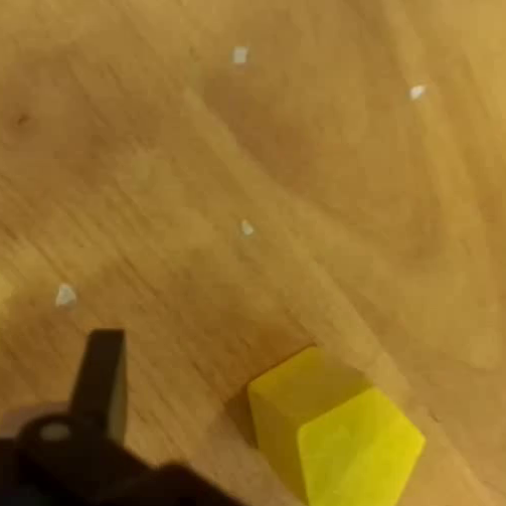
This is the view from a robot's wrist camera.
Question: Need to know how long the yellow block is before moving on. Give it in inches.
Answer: 2.1 inches.

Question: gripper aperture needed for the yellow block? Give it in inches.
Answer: 1.5 inches.

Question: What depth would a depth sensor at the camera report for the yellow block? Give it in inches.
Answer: 8.1 inches.

